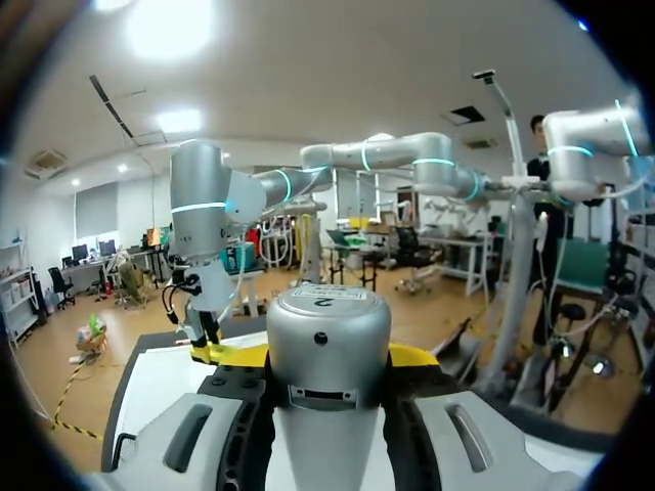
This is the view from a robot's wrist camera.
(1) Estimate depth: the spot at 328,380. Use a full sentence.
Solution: Looking through the camera, the spot at 328,380 is about 0.068 meters away.
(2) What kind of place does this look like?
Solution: A robotics lab or workshop
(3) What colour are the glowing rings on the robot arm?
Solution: Light blue
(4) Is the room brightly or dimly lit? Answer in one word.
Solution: Brightly
